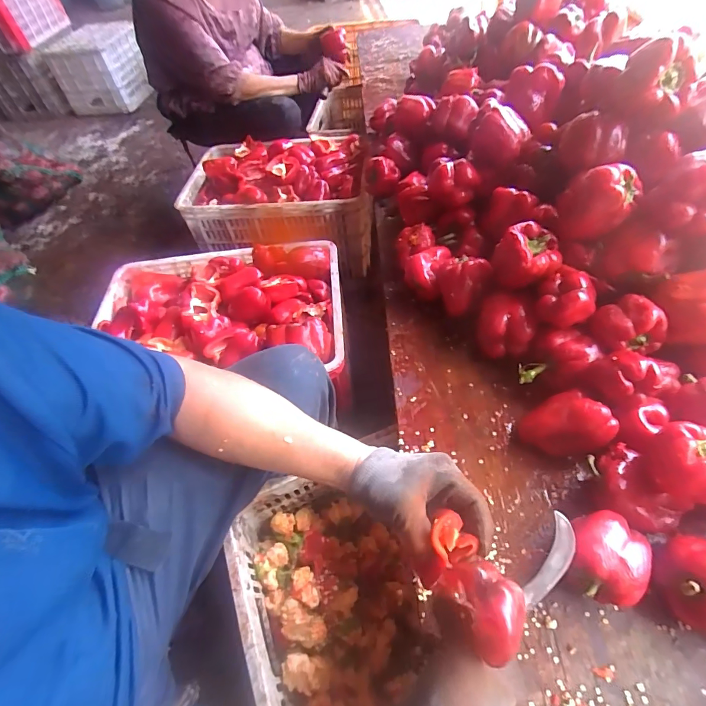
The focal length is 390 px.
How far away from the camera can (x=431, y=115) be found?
81.7 centimetres

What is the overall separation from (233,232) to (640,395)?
1.011 metres

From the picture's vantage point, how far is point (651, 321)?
46.0 cm

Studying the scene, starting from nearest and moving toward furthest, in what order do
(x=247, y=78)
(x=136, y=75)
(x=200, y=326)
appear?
(x=200, y=326), (x=247, y=78), (x=136, y=75)

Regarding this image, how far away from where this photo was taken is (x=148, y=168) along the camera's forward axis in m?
1.630

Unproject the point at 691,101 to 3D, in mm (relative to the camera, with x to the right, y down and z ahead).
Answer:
(440, -326, 507)

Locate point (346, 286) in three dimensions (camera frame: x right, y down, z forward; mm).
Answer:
(-20, -200, 1173)

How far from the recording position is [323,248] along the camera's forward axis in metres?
0.870

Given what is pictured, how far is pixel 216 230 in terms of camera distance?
106.0cm

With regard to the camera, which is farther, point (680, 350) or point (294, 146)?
point (294, 146)

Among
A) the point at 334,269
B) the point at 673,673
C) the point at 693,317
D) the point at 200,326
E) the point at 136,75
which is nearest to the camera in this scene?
the point at 673,673

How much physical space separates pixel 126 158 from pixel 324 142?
1.087 meters

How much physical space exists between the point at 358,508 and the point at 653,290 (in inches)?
21.44

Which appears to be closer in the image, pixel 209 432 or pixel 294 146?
pixel 209 432

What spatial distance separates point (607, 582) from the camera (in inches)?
14.32

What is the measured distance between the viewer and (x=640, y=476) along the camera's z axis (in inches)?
16.50

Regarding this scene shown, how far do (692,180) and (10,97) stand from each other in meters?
2.870

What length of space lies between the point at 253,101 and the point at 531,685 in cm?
136.0

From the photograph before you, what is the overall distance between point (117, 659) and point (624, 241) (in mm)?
683

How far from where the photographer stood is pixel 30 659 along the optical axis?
0.239 metres

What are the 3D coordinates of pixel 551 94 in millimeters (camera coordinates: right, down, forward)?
(344, -447, 673)

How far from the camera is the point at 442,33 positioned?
116.4cm
